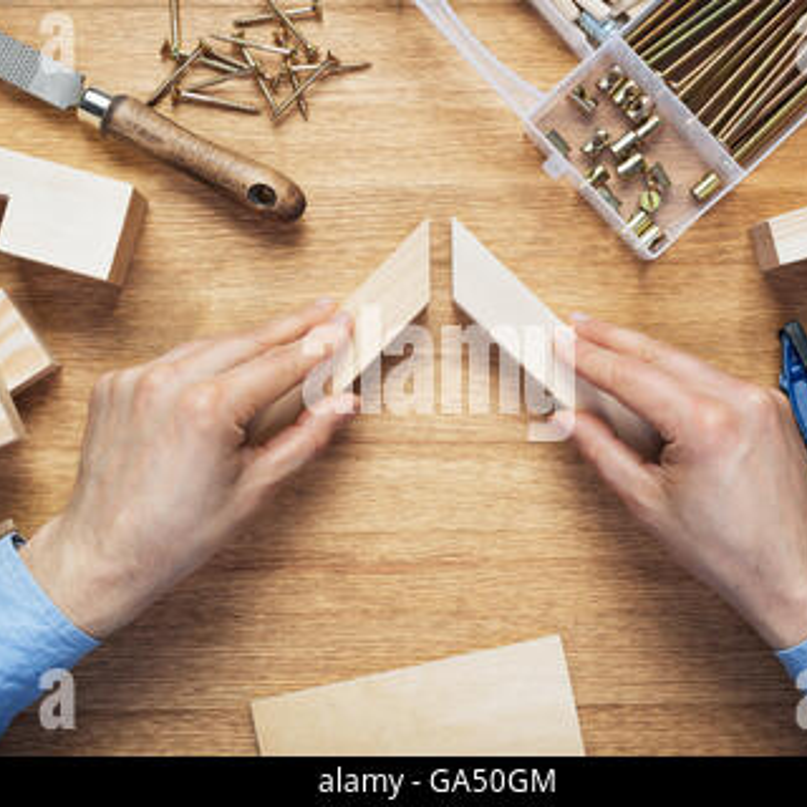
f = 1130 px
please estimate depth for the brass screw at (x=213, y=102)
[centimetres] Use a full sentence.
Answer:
In this image, the depth of the brass screw at (x=213, y=102) is roughly 57.6 cm.
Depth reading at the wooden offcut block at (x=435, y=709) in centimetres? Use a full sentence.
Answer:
From the look of it, the wooden offcut block at (x=435, y=709) is 56.4 cm from the camera.
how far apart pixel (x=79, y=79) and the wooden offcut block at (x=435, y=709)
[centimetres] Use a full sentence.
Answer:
In the real scene, pixel (x=79, y=79) and the wooden offcut block at (x=435, y=709) are separated by 36.0 cm, point to point.
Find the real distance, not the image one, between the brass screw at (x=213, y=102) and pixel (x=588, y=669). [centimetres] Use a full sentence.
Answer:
Going straight from the brass screw at (x=213, y=102) to pixel (x=588, y=669) covers 34.4 cm.
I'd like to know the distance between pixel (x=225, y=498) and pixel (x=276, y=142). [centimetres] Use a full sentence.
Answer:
The straight-line distance between pixel (x=225, y=498) and pixel (x=276, y=142) is 18.5 cm.
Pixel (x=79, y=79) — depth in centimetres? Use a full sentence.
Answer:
Seen from the camera, pixel (x=79, y=79) lies at a depth of 56.5 cm.
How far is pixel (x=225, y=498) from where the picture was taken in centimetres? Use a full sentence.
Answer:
The distance from the camera to pixel (x=225, y=498) is 52.8 cm.
